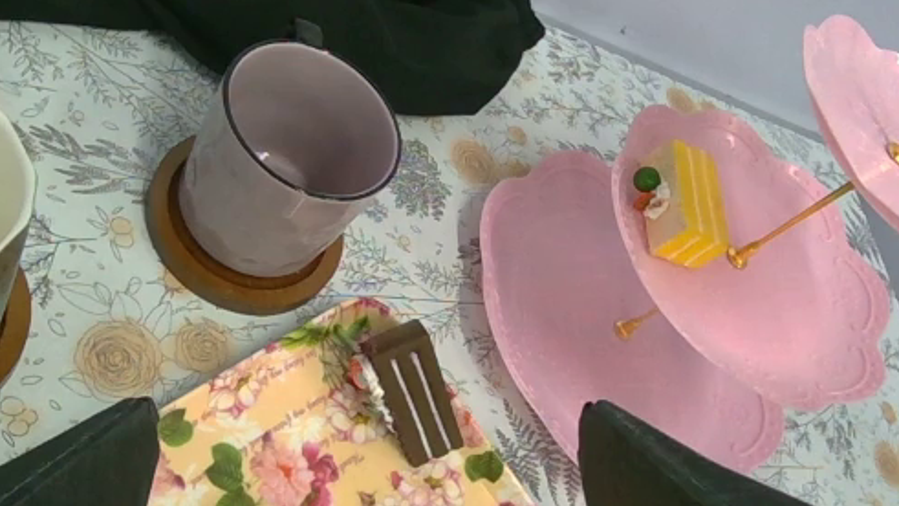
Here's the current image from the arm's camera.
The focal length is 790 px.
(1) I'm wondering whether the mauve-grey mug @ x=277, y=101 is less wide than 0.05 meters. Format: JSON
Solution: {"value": false}
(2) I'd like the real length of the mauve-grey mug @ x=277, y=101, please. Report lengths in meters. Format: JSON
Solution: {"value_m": 0.114}
